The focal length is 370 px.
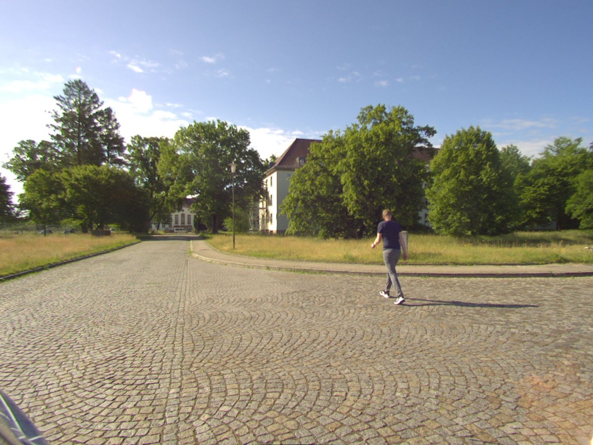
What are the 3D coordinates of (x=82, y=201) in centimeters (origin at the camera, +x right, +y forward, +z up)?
(-3037, 5262, 291)

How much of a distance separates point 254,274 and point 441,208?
3438cm

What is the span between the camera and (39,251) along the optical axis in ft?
62.7

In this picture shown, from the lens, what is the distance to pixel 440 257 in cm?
1378

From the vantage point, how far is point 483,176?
1734 inches

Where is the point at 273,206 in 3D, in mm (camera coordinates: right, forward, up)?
(-4193, 68666, 2931)

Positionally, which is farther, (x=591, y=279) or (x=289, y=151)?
(x=289, y=151)

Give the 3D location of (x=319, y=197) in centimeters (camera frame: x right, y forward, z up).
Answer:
(199, 3192, 213)

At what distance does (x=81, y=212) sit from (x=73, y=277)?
61.4 metres

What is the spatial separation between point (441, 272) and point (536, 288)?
3.45 metres

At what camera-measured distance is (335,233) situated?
3446 cm

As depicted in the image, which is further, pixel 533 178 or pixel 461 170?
pixel 533 178

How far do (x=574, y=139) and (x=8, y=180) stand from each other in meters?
96.5

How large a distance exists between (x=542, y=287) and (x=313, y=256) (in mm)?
9061

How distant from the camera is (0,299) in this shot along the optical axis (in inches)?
320

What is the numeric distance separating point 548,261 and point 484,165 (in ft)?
94.8

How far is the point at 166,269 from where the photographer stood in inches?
538

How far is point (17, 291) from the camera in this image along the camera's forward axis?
9.33m

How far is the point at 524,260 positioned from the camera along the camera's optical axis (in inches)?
522

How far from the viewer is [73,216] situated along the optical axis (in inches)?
2161

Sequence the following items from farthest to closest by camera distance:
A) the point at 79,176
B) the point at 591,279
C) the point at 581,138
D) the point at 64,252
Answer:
the point at 581,138
the point at 79,176
the point at 64,252
the point at 591,279

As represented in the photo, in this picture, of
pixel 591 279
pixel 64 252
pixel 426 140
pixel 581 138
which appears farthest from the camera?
pixel 581 138

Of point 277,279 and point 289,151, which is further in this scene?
point 289,151
